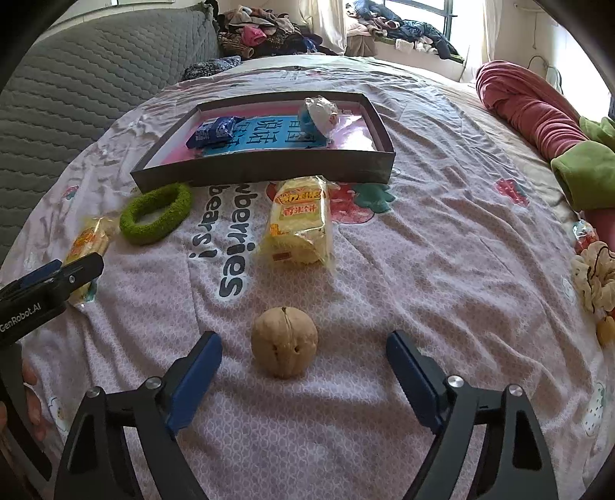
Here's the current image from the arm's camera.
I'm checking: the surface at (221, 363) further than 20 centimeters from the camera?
no
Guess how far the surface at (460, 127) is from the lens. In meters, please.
0.325 meters
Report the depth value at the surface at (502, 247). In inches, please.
6.3 inches
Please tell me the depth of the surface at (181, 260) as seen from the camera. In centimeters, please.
16.5 centimeters
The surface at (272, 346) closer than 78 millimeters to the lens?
no
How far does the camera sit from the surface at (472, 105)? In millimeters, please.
487 millimeters
